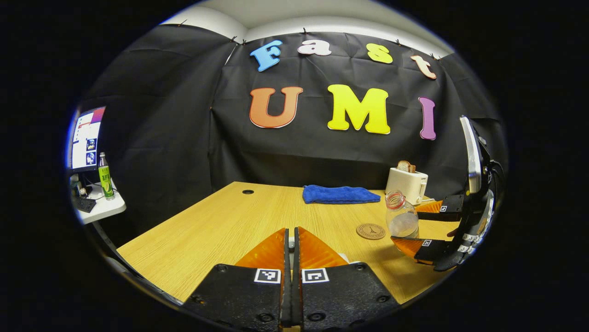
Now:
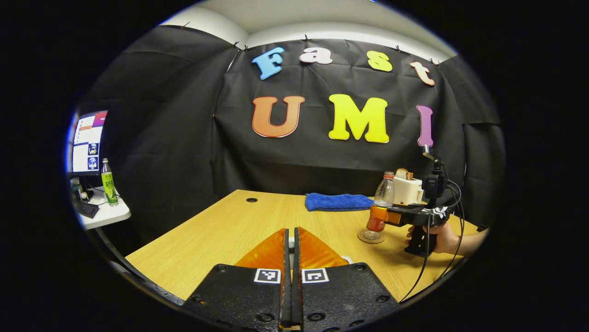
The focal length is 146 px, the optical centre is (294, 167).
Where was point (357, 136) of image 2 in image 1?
[357, 127]
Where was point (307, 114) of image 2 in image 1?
[305, 104]
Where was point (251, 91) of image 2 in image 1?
[248, 83]
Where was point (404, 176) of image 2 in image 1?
[406, 169]
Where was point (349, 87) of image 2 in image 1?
[348, 78]
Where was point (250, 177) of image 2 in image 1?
[247, 169]
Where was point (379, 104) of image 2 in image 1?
[379, 95]
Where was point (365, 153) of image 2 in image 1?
[365, 144]
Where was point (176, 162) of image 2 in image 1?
[174, 155]
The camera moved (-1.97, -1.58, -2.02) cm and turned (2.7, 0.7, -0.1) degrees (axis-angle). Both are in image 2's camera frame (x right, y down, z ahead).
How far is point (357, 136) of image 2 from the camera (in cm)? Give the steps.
Same point in image 1: (357, 127)
Lens distortion: too large to triangulate
Depth ≈ 71.8 cm
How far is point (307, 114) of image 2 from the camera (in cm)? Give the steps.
Same point in image 1: (305, 104)
Lens distortion: too large to triangulate
Depth ≈ 77.0 cm
